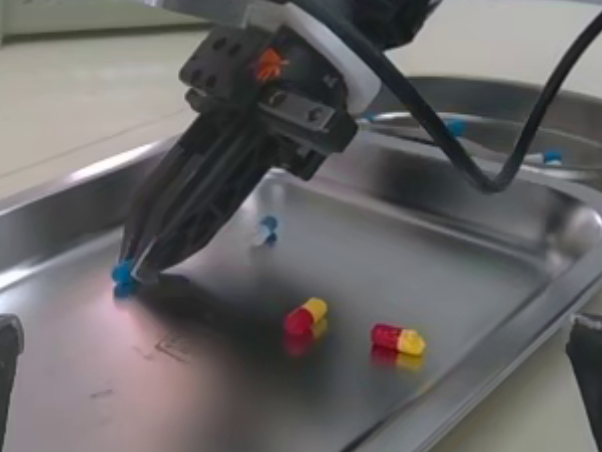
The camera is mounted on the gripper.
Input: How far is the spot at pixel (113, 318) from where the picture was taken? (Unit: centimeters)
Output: Somewhere near 27.3 cm.
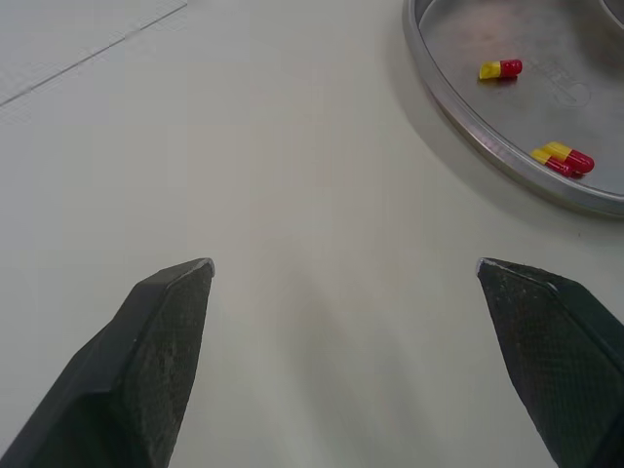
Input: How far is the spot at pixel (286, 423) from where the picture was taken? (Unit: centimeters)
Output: Somewhere near 14.2 cm.
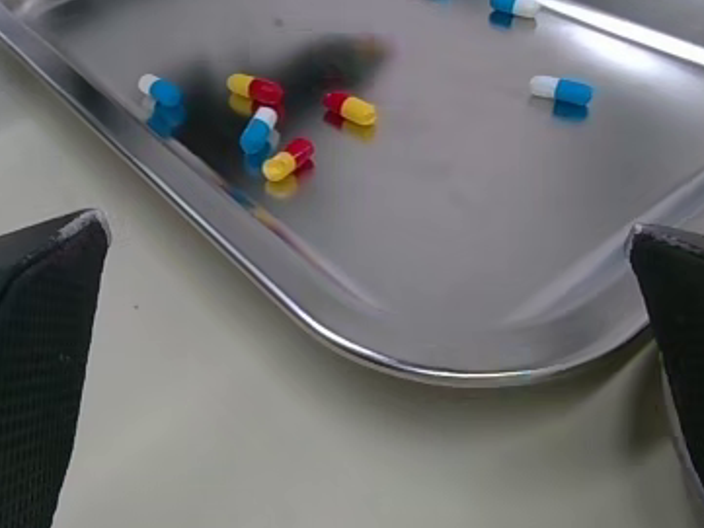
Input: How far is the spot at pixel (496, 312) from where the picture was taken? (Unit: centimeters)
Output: Somewhere near 18.3 cm.
